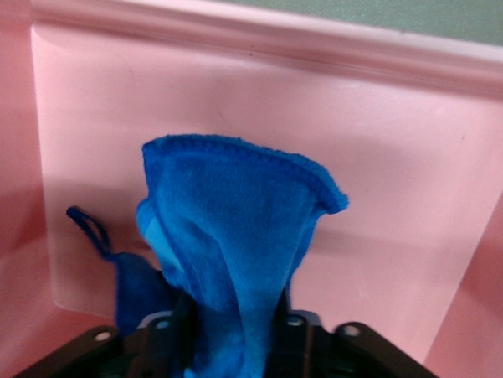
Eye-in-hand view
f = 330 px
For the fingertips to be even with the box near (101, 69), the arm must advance 0.04 metres.
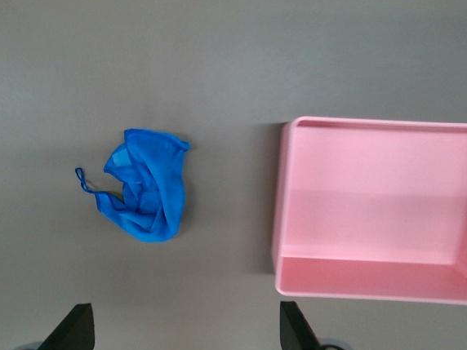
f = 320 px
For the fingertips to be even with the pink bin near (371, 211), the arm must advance 0.33 metres.
